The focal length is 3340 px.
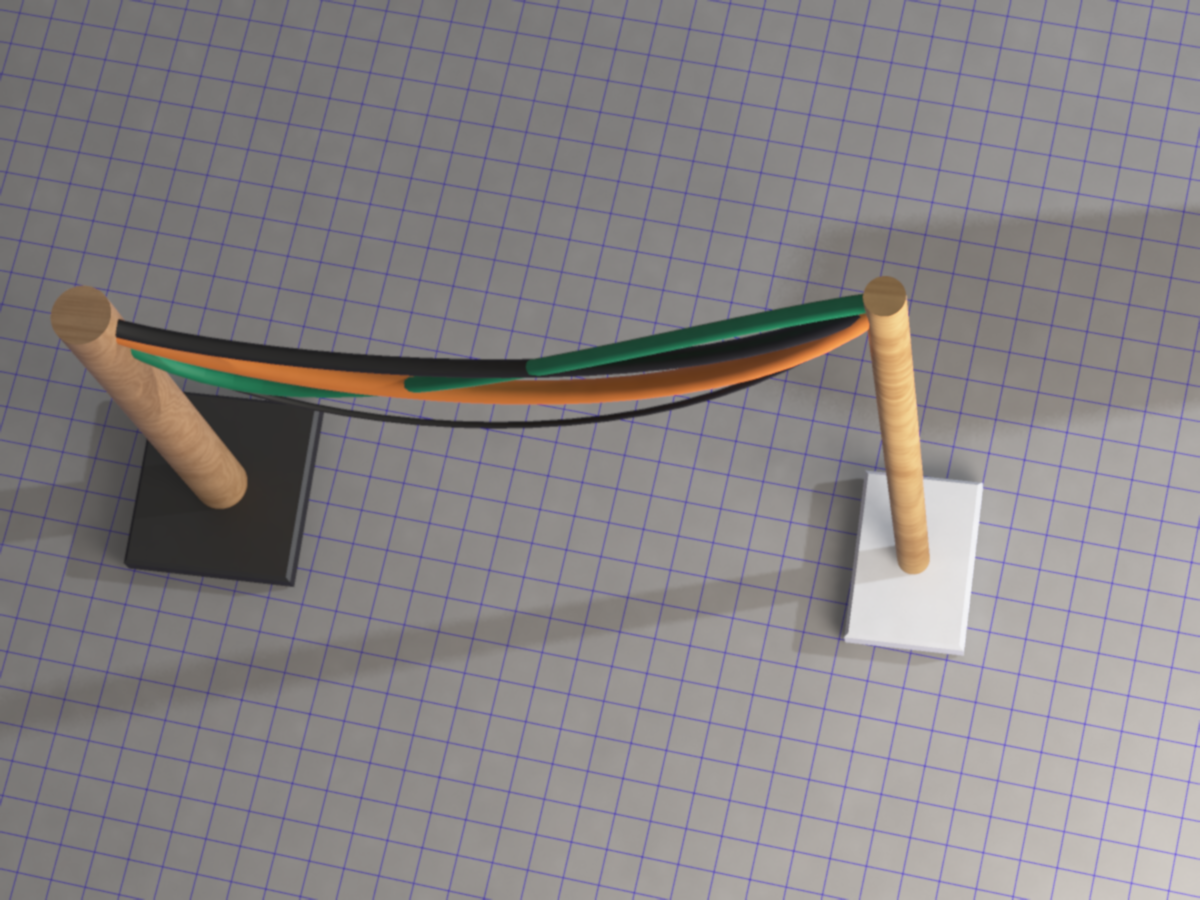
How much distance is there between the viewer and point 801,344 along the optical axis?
135.8 centimetres

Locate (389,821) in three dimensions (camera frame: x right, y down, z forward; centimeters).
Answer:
(-10.6, 18.8, 169.0)

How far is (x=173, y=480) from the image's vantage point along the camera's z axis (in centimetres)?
173.8

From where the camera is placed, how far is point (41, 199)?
1808 mm

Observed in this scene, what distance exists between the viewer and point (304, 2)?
182.3cm

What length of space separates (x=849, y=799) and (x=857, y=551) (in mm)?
125

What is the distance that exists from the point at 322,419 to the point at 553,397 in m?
0.300

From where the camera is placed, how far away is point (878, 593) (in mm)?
1678

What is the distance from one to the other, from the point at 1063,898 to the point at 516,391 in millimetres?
393

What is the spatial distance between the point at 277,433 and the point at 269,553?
0.212 ft

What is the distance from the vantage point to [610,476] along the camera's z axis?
1727 mm

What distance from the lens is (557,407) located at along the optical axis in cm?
174.1

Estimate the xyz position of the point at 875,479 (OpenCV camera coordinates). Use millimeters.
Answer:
(140, 15, 1694)

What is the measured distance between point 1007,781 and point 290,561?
0.382 meters

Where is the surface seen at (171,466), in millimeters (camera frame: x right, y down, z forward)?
(-214, 8, 1671)

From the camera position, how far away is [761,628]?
1695 millimetres

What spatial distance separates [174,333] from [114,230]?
32.6 centimetres

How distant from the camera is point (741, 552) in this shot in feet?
5.602
